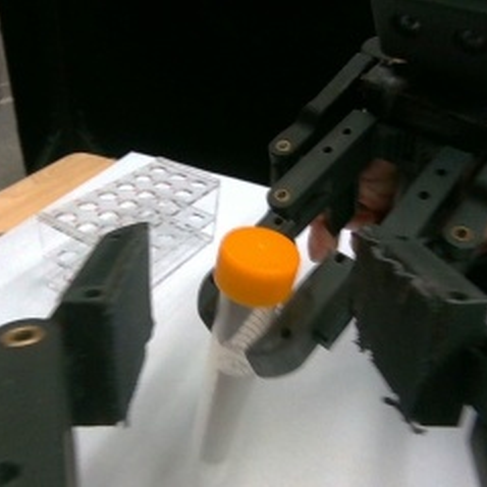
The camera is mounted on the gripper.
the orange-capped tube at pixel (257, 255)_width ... 19 mm
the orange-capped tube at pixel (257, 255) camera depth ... 113 mm
